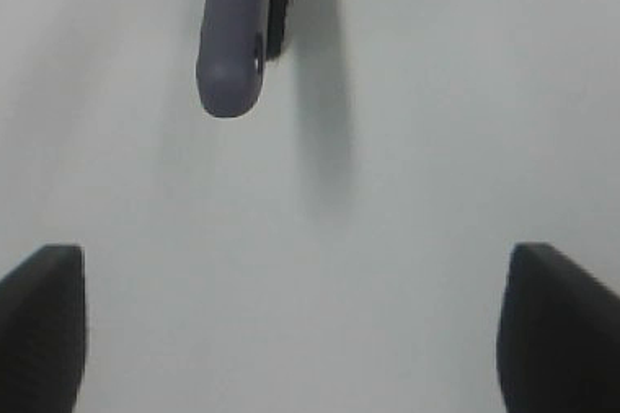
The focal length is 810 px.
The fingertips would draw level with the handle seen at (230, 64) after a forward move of 217 millimetres.
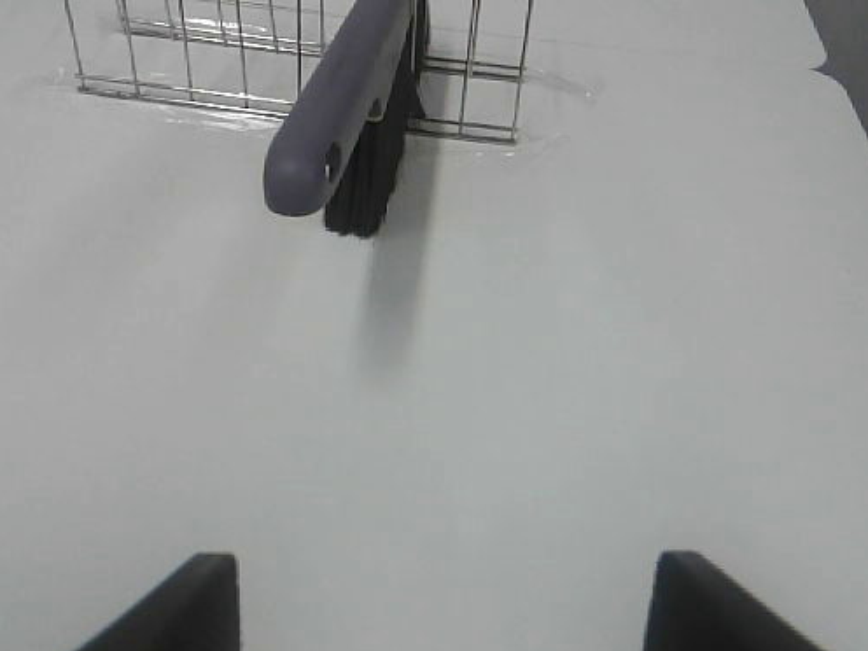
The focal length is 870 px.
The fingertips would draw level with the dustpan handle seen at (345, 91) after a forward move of 310 millimetres.
